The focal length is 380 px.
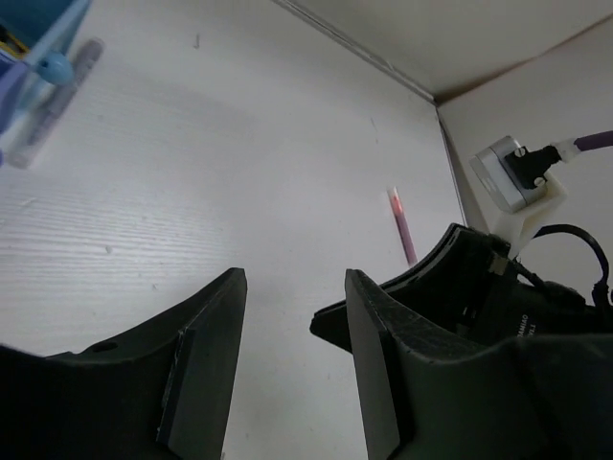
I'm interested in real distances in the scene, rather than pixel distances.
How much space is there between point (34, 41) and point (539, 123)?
2.615ft

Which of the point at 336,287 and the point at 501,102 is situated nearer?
the point at 336,287

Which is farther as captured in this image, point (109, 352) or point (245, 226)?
point (245, 226)

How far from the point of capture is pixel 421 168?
66.0 cm

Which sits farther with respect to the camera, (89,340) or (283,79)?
(283,79)

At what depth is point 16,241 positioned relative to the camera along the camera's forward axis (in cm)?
22.7

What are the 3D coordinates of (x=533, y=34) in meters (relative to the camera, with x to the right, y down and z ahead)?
(0.402, -0.358, 0.662)

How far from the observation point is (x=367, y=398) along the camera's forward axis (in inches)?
3.99

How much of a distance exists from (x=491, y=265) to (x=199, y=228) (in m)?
0.225

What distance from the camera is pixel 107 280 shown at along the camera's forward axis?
0.844 feet

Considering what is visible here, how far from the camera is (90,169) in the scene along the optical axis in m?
0.268

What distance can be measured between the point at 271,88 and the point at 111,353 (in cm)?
40.8

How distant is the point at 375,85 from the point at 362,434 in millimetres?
514

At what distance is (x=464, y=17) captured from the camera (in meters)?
0.595

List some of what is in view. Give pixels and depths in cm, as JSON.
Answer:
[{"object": "pink pen", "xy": [399, 225], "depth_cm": 54.5}]

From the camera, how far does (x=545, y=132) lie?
0.716 metres

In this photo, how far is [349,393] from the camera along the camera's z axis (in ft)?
1.274

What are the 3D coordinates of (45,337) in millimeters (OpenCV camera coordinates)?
(-160, 62, 224)
